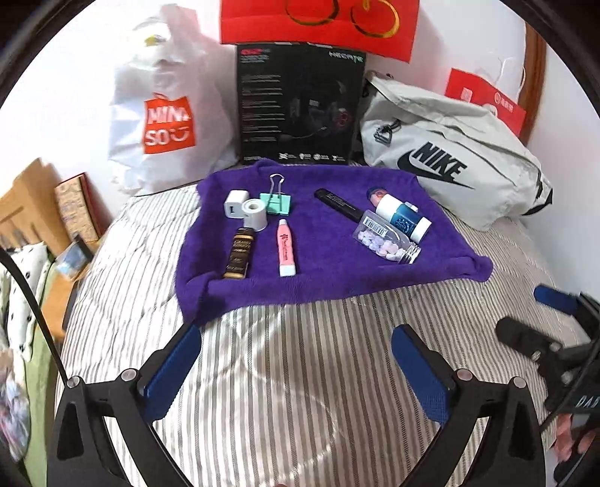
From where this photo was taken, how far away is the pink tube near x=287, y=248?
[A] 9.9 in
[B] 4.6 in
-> A
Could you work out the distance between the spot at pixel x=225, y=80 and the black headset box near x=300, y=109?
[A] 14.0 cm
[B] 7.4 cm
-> A
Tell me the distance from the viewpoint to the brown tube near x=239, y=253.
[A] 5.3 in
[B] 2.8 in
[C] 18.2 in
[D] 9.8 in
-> D
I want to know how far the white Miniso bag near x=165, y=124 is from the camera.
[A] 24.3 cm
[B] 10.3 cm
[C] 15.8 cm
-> A
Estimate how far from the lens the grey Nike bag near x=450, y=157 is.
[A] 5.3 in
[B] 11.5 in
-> B
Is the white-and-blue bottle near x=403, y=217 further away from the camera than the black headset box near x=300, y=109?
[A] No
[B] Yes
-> A
